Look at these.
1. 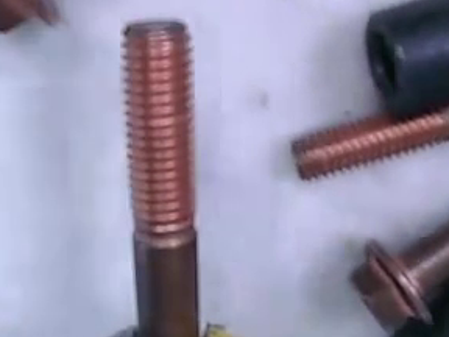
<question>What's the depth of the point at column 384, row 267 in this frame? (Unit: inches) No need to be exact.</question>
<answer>5 inches.</answer>
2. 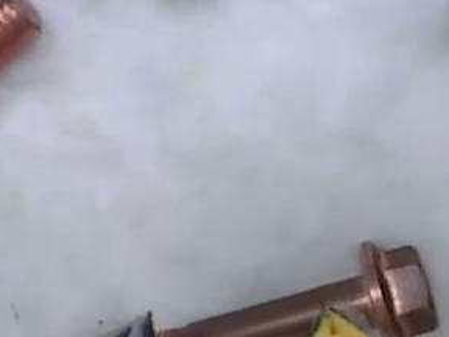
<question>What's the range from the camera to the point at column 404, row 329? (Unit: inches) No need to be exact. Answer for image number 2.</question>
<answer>5 inches.</answer>
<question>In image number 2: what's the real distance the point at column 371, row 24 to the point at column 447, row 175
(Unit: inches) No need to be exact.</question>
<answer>1 inch.</answer>
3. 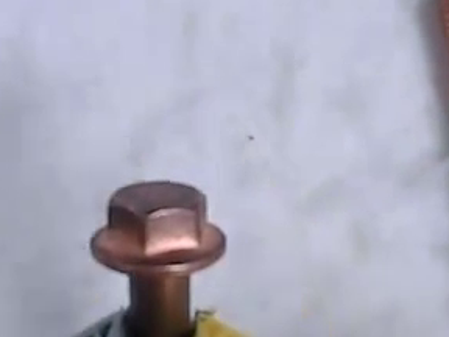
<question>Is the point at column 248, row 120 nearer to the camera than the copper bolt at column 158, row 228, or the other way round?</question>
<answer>The copper bolt at column 158, row 228.</answer>
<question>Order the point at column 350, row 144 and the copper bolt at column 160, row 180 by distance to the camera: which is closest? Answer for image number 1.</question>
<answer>The copper bolt at column 160, row 180.</answer>
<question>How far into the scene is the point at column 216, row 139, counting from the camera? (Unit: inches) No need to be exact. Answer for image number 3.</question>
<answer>6 inches.</answer>
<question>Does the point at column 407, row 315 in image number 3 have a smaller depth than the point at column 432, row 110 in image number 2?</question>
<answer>Nope.</answer>
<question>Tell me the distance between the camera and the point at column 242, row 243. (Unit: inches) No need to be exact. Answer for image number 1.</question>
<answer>6 inches.</answer>
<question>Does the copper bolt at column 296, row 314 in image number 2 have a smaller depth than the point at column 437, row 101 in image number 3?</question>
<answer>Yep.</answer>
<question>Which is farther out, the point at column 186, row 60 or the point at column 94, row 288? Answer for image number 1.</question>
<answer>The point at column 94, row 288.</answer>
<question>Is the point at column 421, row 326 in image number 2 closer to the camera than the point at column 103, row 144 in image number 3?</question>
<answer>Yep.</answer>
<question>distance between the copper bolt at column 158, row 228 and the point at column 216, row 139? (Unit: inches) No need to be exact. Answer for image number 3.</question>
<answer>2 inches.</answer>
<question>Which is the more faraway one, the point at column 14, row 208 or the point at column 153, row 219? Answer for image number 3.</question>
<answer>The point at column 14, row 208.</answer>
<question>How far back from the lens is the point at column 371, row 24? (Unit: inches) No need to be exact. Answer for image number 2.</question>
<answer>4 inches.</answer>
